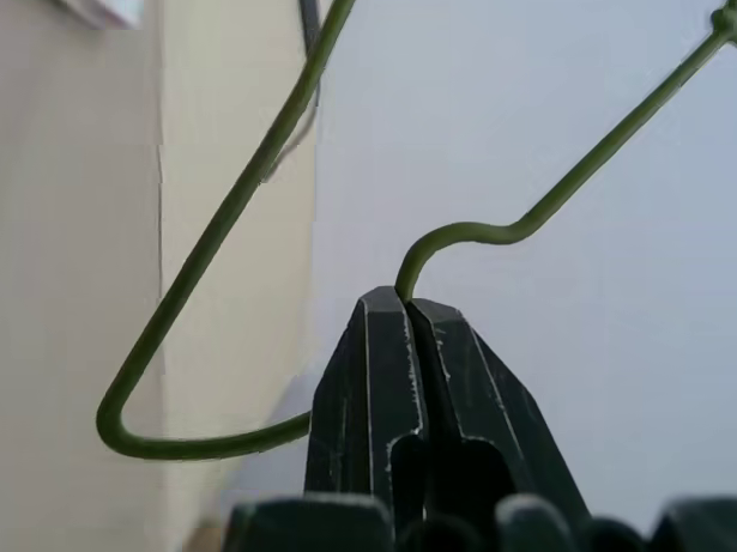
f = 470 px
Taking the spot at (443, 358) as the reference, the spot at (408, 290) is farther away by 0.03 m.
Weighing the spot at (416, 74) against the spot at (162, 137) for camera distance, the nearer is the spot at (162, 137).
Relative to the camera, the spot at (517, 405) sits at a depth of 0.06 m.
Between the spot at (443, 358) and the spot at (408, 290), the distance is 0.03 m.
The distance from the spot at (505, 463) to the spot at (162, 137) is 0.27 m.
